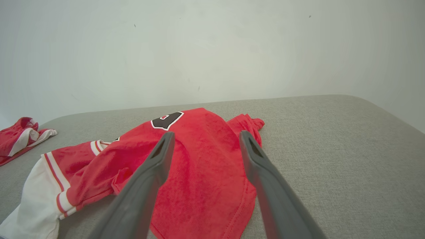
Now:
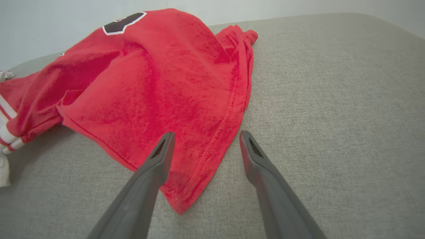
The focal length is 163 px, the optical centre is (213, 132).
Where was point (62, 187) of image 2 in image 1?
out of view
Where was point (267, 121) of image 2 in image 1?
hidden
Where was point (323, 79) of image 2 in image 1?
[319, 169]
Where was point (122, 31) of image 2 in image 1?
[167, 129]
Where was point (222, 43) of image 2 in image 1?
[236, 129]
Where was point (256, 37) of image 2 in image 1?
[263, 124]
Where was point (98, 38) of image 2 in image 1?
[146, 128]
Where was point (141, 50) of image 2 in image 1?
[180, 145]
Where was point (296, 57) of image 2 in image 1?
[296, 144]
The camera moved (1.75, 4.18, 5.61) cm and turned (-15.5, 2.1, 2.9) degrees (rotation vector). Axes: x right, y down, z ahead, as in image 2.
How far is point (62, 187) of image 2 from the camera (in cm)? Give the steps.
Same point in image 1: out of view, so can't triangulate
Estimated depth ≈ 15.1 cm
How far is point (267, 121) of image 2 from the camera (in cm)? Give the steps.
Same point in image 1: hidden, so can't triangulate
Estimated depth ≈ 16.0 cm
